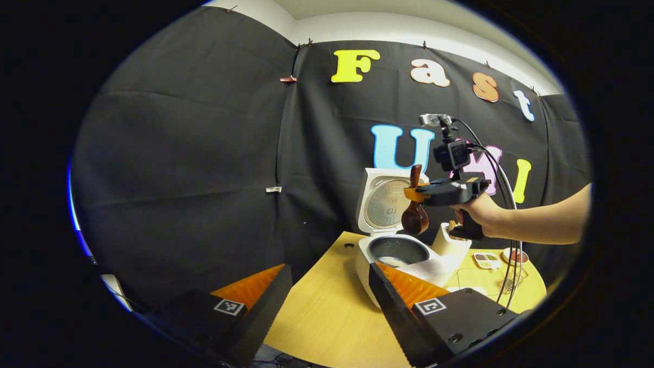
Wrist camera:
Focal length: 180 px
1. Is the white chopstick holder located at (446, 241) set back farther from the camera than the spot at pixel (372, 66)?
no
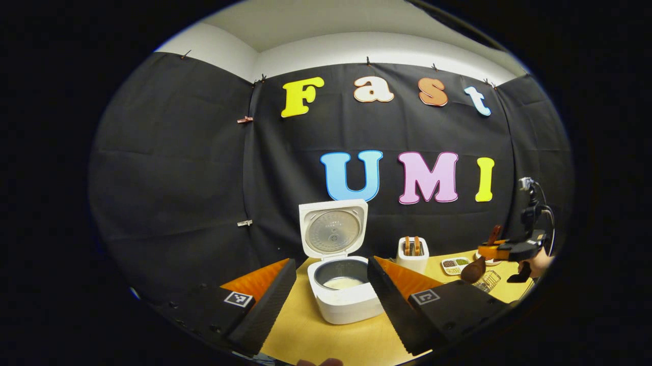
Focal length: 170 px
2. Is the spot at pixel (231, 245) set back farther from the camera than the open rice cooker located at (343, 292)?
yes
